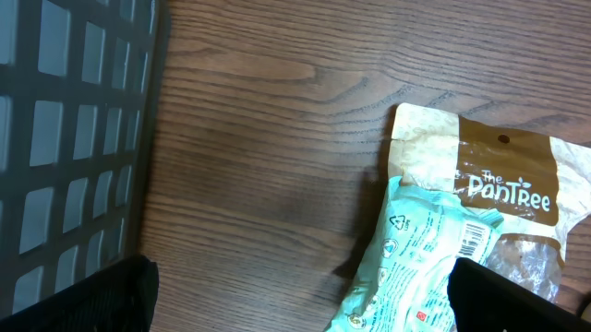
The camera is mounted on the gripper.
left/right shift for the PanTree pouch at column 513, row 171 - Right 6 inches
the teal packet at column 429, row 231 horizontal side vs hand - Right
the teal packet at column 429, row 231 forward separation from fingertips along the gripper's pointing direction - 3 inches
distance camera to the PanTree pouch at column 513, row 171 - 8 inches
